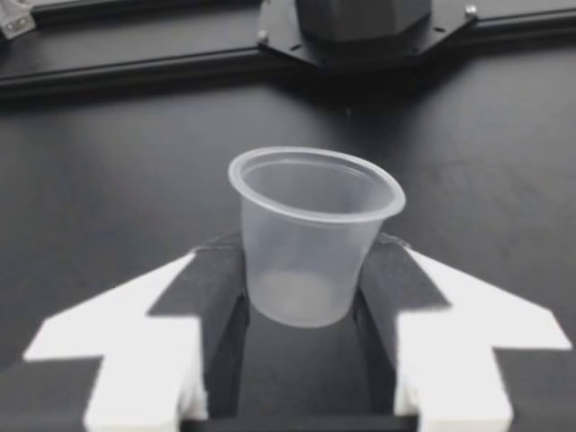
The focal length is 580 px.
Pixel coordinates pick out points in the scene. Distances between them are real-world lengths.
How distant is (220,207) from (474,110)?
7.93 inches

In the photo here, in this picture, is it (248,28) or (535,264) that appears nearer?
(535,264)

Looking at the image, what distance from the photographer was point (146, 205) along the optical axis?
0.409 m

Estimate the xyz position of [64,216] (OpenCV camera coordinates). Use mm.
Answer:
(-175, 3, 415)

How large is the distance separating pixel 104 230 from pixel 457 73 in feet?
0.983

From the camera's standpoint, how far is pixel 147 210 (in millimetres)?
406

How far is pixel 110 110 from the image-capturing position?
51.0cm

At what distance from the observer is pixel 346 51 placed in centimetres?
46.8

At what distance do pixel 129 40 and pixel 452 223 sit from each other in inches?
16.30

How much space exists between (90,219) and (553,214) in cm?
30.9

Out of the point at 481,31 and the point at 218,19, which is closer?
the point at 481,31

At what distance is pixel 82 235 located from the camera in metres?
0.398

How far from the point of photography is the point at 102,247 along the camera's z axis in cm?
38.6

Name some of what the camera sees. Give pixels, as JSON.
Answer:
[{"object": "cup", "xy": [310, 234]}]

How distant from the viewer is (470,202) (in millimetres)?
364

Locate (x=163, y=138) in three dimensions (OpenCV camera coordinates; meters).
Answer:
(-0.115, -0.061, 0.465)

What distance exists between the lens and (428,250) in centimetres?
34.1
